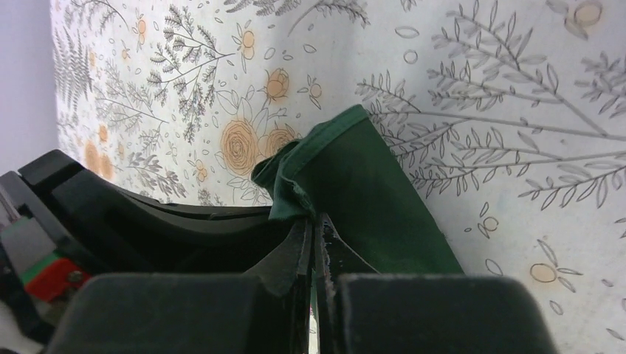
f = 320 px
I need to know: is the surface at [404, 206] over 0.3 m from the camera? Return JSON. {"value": false}
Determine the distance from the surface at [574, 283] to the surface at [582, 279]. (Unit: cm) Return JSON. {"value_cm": 0.3}
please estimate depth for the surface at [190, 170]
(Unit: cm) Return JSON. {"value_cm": 26.6}
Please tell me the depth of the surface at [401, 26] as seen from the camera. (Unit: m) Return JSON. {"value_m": 0.146}
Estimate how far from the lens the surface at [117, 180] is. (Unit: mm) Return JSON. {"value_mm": 359}
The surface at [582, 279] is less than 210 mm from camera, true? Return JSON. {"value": true}
